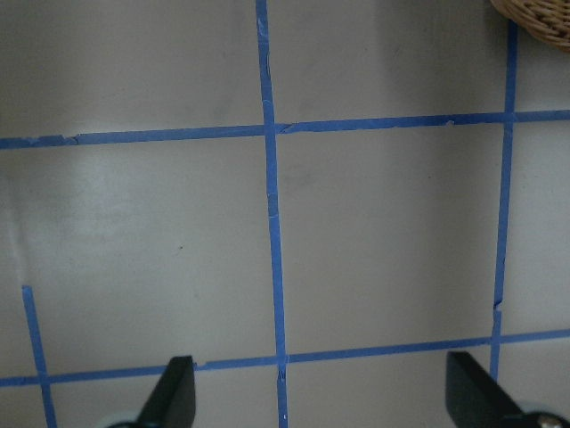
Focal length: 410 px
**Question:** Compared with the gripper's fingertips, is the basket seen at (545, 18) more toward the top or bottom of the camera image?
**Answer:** top

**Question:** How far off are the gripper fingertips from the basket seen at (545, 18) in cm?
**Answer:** 32.0

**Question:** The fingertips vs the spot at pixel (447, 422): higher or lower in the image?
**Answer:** higher

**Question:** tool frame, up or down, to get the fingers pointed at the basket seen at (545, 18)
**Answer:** up

